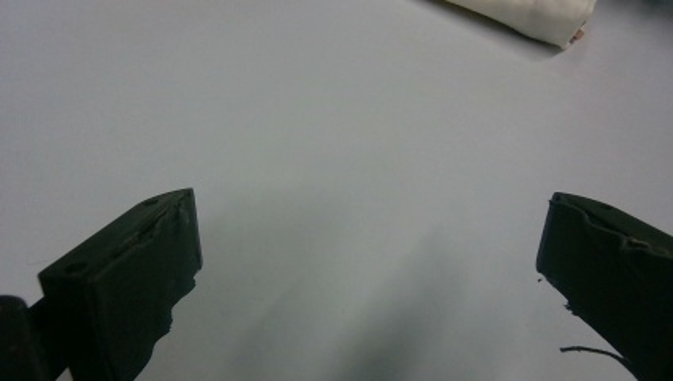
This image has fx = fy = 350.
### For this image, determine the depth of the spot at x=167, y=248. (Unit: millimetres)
From the look of it, the spot at x=167, y=248 is 73 mm from the camera.

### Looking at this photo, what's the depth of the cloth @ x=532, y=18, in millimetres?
The estimated depth of the cloth @ x=532, y=18 from the camera is 243 mm.

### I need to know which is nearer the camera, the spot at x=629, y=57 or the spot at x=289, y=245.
Of the spot at x=629, y=57 and the spot at x=289, y=245, nearest the camera position is the spot at x=289, y=245.

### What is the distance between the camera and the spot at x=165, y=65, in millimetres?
Looking through the camera, the spot at x=165, y=65 is about 195 mm away.

